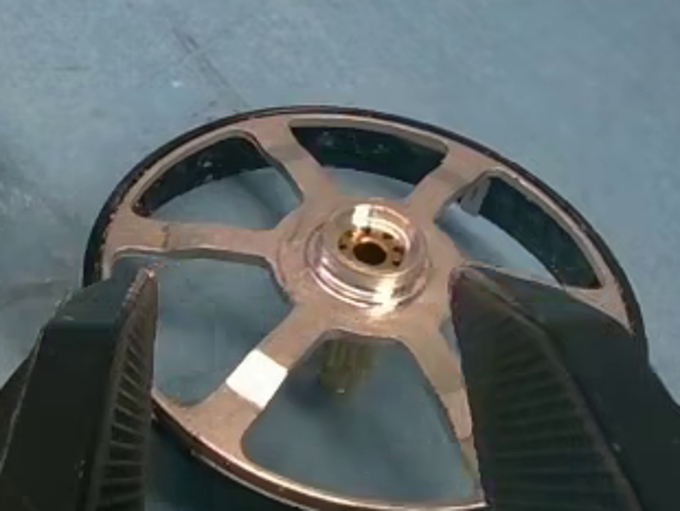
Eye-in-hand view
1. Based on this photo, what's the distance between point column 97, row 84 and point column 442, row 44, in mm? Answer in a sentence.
The distance from point column 97, row 84 to point column 442, row 44 is 87 mm.
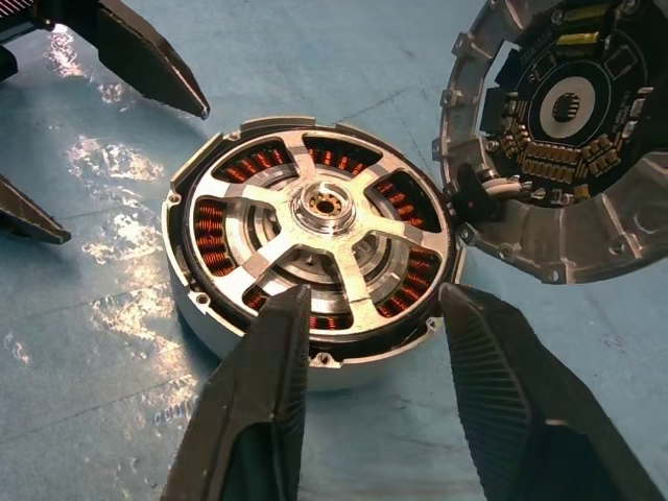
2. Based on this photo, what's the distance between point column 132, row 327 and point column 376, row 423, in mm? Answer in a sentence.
The distance from point column 132, row 327 to point column 376, row 423 is 86 mm.
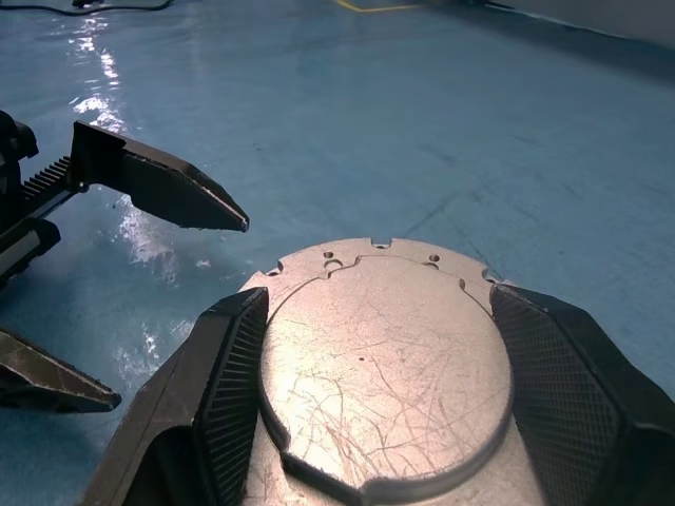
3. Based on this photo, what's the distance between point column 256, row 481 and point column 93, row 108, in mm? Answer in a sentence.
The distance from point column 256, row 481 to point column 93, row 108 is 340 mm.
